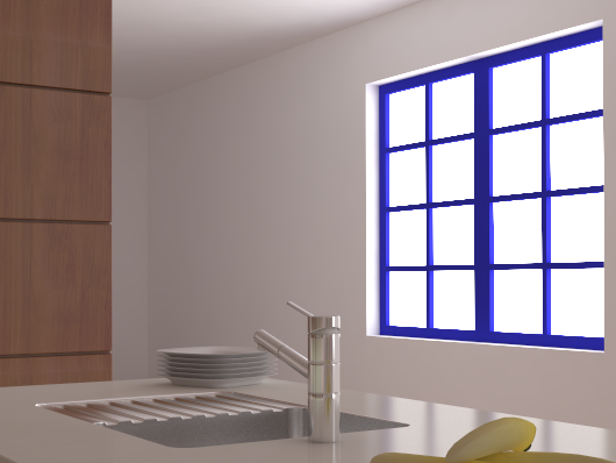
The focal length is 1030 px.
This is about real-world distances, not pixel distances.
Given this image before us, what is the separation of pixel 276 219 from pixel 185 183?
137cm

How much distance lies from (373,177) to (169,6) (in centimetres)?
148

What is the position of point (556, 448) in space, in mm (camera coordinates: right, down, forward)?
(324, 283, 1338)

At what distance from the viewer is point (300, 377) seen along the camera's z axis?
21.0 ft

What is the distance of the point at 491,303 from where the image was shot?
5149mm

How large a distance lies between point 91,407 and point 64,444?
1.58 ft

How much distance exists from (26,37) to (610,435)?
224 cm

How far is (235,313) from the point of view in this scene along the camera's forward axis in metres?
7.13

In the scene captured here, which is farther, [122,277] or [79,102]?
[122,277]

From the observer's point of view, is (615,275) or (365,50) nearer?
(615,275)

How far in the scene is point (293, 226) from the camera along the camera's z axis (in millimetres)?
6522

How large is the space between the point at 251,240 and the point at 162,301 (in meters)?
1.48

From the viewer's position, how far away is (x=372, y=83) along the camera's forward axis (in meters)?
5.89

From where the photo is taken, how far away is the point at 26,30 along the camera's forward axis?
10.1ft

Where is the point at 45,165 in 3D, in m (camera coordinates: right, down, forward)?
(-0.79, -0.20, 3.09)

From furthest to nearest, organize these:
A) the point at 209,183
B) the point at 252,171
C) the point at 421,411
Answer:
the point at 209,183 > the point at 252,171 > the point at 421,411

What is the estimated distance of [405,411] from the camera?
1.73 meters

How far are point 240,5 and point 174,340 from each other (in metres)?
3.18

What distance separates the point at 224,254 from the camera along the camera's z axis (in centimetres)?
727

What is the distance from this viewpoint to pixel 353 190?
5.98 m

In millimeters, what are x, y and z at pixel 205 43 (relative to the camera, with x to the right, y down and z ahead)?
(-640, -1165, 6455)

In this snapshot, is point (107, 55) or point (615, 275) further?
point (615, 275)

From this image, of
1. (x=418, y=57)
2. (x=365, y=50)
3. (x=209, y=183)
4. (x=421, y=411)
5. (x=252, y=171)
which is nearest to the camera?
(x=421, y=411)
